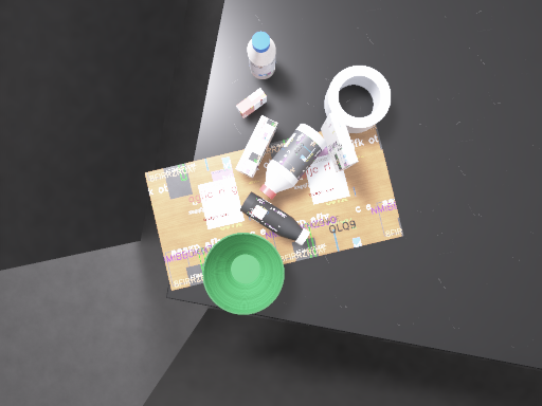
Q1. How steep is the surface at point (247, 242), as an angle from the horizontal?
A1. 51°

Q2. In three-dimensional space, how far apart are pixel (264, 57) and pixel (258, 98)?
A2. 3.0 inches

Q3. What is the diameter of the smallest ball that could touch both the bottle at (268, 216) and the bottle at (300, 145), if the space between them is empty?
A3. 0.3 inches

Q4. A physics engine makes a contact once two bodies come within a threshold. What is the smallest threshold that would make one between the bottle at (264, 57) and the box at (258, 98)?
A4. 1.1 inches

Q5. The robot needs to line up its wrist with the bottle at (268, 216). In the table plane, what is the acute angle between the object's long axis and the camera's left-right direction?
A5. 32°

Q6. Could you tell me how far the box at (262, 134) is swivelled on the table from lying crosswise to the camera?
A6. 64°

